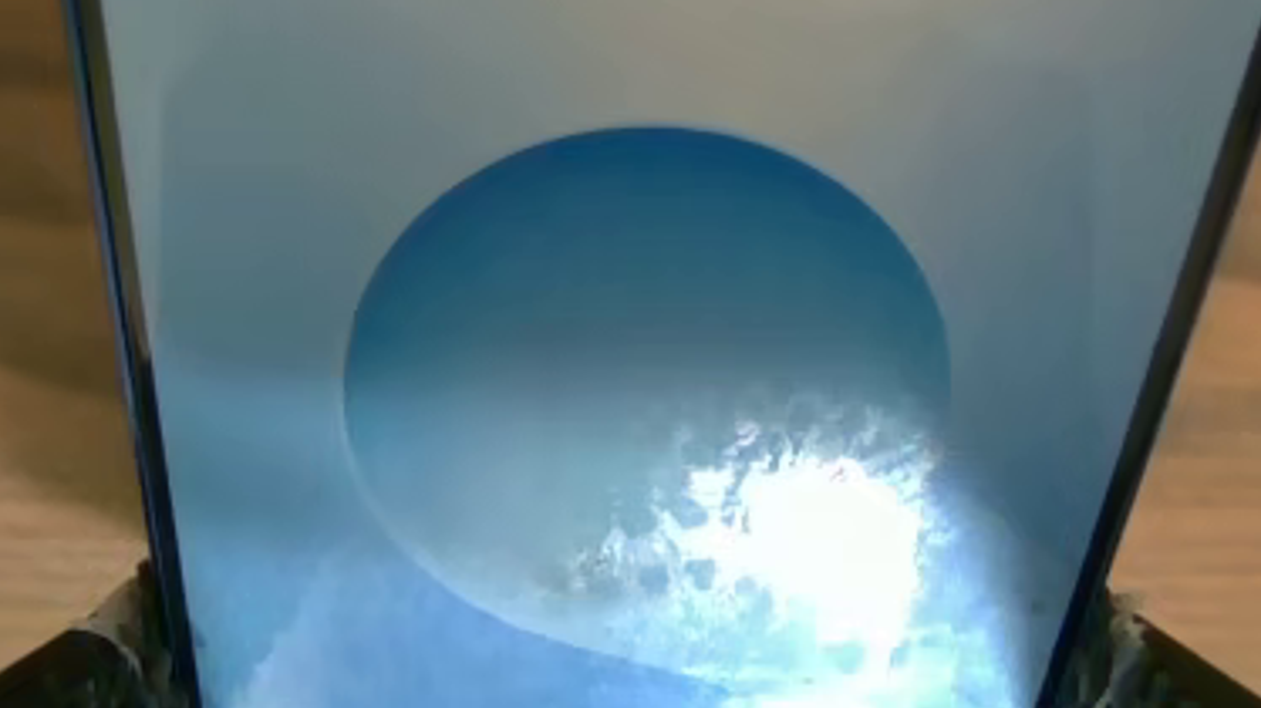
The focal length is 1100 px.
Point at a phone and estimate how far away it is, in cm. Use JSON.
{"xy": [682, 18], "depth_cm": 6.8}
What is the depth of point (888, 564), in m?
0.085
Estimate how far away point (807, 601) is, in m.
0.086
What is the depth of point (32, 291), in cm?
9.1
